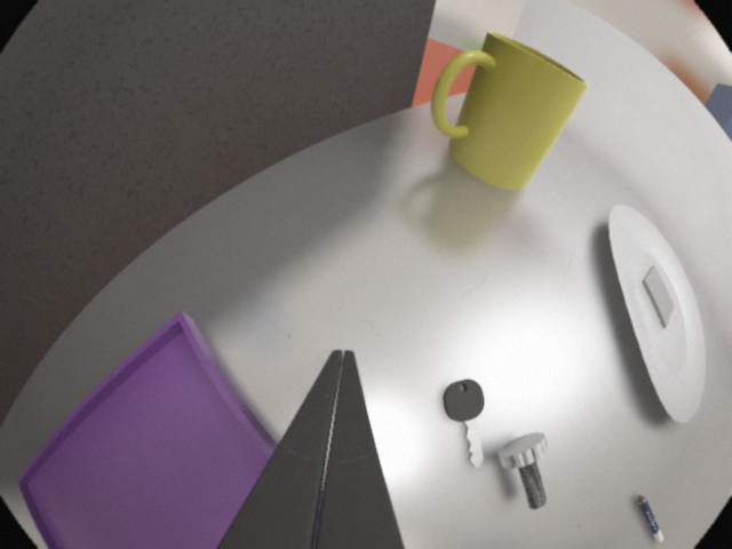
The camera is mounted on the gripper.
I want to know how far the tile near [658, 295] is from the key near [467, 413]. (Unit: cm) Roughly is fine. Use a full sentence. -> The Euclidean distance from the tile near [658, 295] to the key near [467, 413] measures 26 cm.
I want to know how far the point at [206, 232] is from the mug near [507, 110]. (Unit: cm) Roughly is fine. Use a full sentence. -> The Euclidean distance from the point at [206, 232] to the mug near [507, 110] measures 21 cm.
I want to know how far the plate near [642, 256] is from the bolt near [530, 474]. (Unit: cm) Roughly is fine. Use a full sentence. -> The Euclidean distance from the plate near [642, 256] to the bolt near [530, 474] measures 27 cm.
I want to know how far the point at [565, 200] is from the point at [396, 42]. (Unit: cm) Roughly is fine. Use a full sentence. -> The Euclidean distance from the point at [565, 200] to the point at [396, 42] measures 37 cm.
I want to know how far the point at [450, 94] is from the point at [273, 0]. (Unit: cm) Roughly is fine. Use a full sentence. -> The Euclidean distance from the point at [450, 94] to the point at [273, 0] measures 220 cm.
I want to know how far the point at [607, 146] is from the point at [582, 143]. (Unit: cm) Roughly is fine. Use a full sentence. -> The Euclidean distance from the point at [607, 146] to the point at [582, 143] measures 5 cm.
